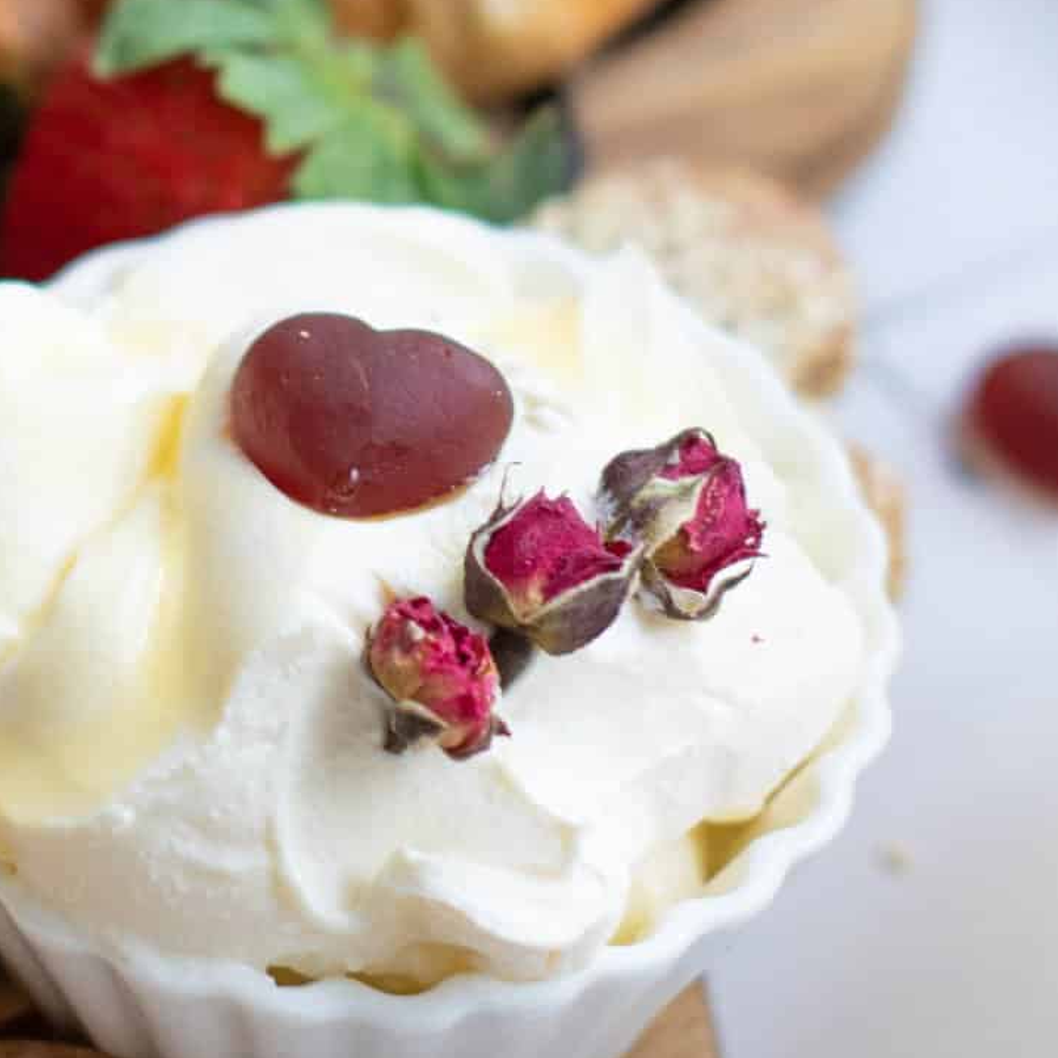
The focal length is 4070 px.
Relative to the white fluted ramekin located at <344, 1024>, how far back does the sesame seed cookie located at <728, 256> sit?
1: 4.5in
2: 2.8in
2
What's the range from the camera to the fresh strawberry located at <247, 102>?
1: 73.6in
2: 14.4in
3: 42.7in
4: 24.8in
2
How far does the sesame seed cookie located at <728, 256> sit from the white fluted ramekin located at <344, 1024>?
1: 1.9in
2: 3.9in
2
Which object has the greater depth, the spot at pixel <253, 815> or the spot at pixel <428, 22>?
1: the spot at pixel <253, 815>
2: the spot at pixel <428, 22>
2
